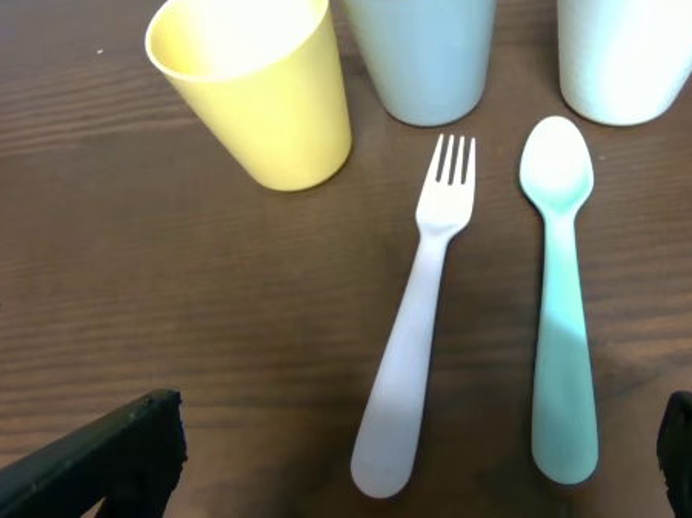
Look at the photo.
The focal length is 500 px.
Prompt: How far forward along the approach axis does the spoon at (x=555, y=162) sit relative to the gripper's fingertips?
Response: ~16.0 cm

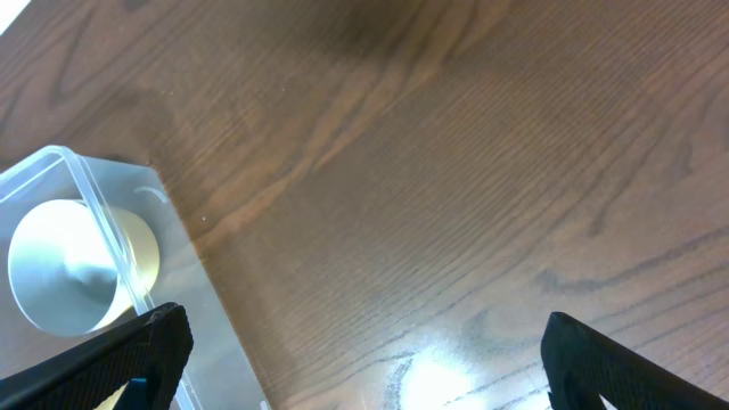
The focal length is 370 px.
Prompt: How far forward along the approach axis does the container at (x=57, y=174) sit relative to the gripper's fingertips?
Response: ~21.2 cm

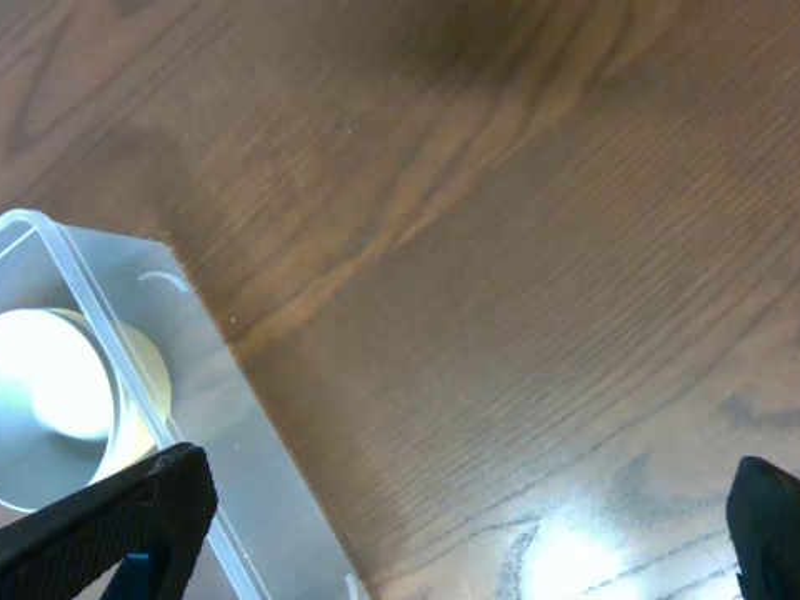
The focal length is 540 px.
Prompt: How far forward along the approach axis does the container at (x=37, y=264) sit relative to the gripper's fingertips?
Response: ~22.0 cm

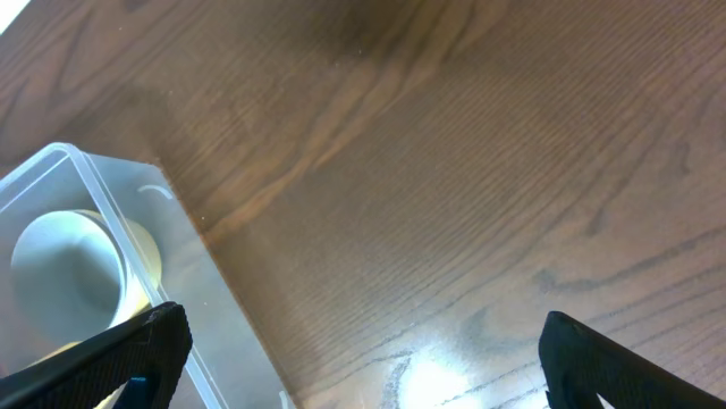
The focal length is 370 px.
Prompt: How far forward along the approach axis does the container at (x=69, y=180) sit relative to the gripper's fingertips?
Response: ~22.1 cm

